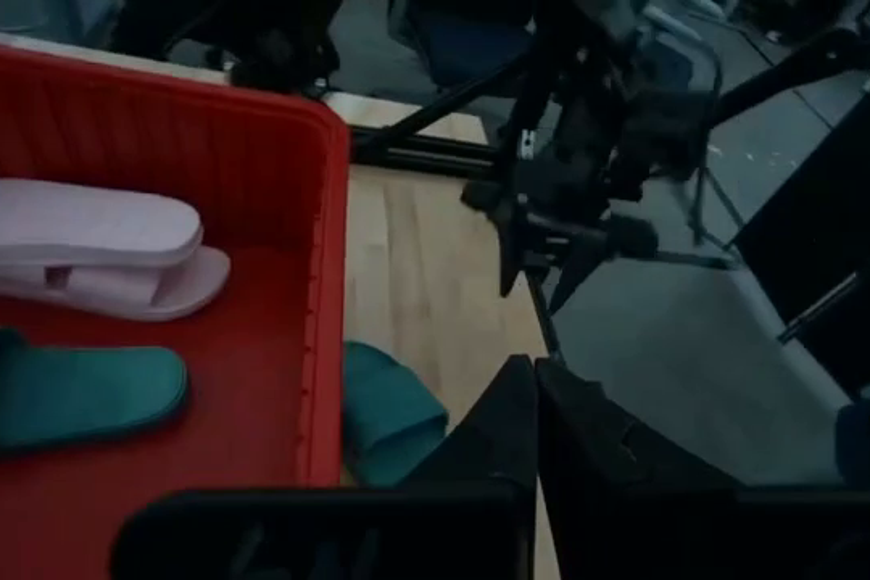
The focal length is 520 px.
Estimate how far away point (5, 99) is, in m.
0.446
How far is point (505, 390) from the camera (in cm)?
8.7
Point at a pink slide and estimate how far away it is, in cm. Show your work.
Pixel: (86, 248)
Opposite edges: (88, 309), (102, 189)
Size in the image = sqrt((102 - 88)^2 + (309 - 189)^2) = 121 px
Actual size ≈ 11.7 cm
Distance = focal length * actual size / size in the image = 520 * 11.7 / 121 = 50.3 cm
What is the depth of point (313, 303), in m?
0.383
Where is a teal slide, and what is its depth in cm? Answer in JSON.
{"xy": [53, 397], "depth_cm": 44.4}
